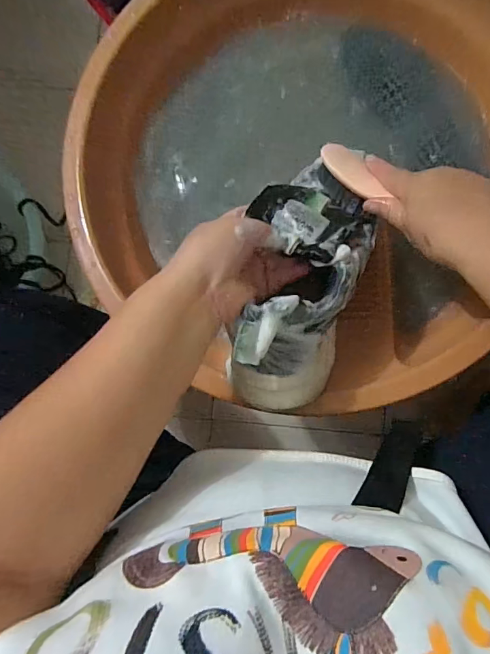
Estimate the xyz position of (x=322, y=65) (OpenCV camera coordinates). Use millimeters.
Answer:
(92, -296, 514)

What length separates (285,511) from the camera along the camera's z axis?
265 mm

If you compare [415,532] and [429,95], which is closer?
[415,532]

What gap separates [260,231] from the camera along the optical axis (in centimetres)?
33.7

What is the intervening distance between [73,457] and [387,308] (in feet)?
1.028

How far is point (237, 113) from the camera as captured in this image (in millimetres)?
527

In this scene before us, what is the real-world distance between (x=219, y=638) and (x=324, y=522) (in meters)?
0.088

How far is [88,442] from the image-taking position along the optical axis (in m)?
0.271

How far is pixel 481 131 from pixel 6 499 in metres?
0.533

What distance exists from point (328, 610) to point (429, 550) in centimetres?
6.0

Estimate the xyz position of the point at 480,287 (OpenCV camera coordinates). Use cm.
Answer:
(17.5, -2.9, 30.5)

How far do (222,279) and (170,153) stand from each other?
0.905ft

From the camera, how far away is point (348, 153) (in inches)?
15.95

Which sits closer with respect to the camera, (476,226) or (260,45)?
(476,226)

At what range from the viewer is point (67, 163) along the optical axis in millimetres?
475

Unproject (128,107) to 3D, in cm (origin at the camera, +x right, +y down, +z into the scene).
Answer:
(-12.2, -23.8, 52.4)

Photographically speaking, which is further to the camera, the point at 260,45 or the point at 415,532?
the point at 260,45

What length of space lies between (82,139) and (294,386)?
33.9 cm

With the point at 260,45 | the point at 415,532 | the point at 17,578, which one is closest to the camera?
the point at 415,532

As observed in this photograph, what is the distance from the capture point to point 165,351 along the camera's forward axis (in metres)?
0.299

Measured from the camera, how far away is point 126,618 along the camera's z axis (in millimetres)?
187

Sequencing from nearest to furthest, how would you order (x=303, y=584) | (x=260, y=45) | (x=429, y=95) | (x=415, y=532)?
(x=303, y=584), (x=415, y=532), (x=429, y=95), (x=260, y=45)

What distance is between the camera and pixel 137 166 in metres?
0.530
